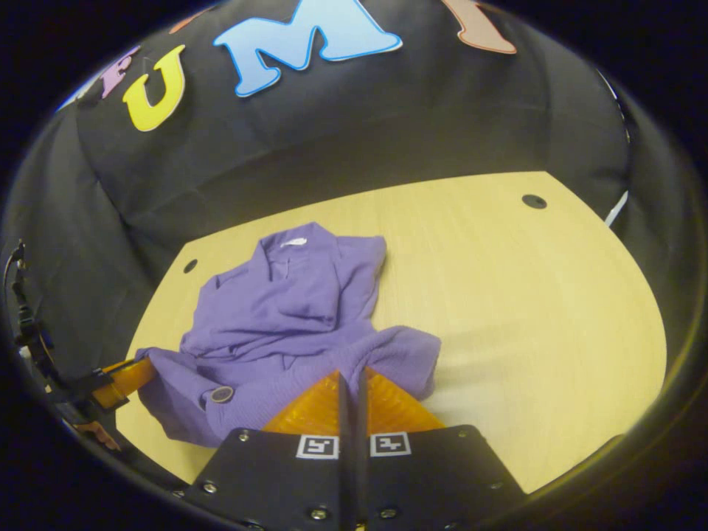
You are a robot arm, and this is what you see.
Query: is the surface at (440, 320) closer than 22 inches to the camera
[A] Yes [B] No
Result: [A] Yes
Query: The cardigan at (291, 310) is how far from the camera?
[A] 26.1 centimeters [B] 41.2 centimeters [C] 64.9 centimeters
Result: [A] 26.1 centimeters
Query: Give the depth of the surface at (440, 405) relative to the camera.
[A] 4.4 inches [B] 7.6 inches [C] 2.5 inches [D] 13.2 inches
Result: [B] 7.6 inches
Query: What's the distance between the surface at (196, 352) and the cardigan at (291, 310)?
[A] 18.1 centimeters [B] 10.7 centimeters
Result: [A] 18.1 centimeters
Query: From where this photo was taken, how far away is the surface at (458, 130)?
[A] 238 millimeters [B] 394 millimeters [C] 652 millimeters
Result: [B] 394 millimeters
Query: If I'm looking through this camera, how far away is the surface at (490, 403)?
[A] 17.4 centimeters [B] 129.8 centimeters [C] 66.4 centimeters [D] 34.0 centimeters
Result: [A] 17.4 centimeters
